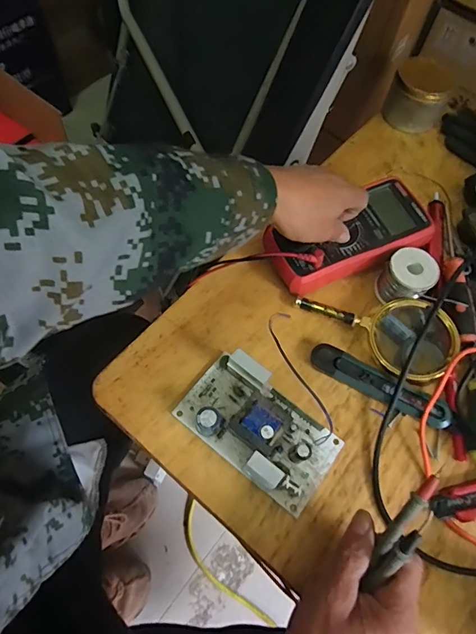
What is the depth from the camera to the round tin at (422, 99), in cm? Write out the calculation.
Edge pixels: (432, 59), (403, 132)
True size parallel to the image plane ≈ 11.3 cm
Size in the image = √((432 - 403)² + (132 - 59)²) = 79 px
Focal length ≈ 420 px
Distance from the camera = focal length · true size / size in the image = 420 · 11.3 / 79 = 60.1 cm
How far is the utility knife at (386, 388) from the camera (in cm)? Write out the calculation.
Edge pixels: (311, 352), (452, 422)
True size parallel to the image plane ≈ 16.3 cm
Size in the image = √((452 - 311)² + (422 - 352)²) = 157 px
Distance from the camera = focal length · true size / size in the image = 420 · 16.3 / 157 = 43.6 cm
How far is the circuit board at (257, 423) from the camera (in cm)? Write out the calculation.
Edge pixels: (200, 377), (323, 479)
True size parallel to the image plane ≈ 15.0 cm
Size in the image = √((323 - 200)² + (479 - 377)²) = 160 px
Distance from the camera = focal length · true size / size in the image = 420 · 15.0 / 160 = 39.4 cm
